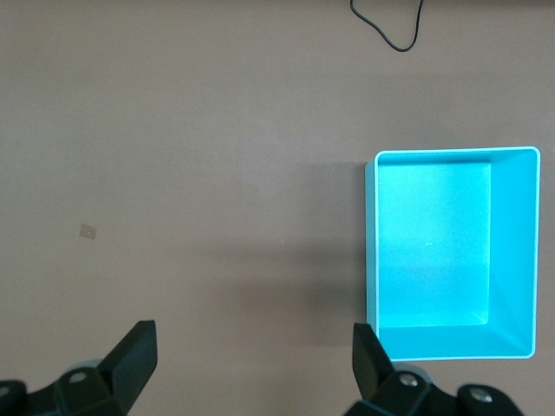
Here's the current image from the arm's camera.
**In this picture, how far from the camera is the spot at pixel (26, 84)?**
59.1 centimetres

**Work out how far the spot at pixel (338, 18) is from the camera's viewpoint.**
57.2 centimetres

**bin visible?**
yes

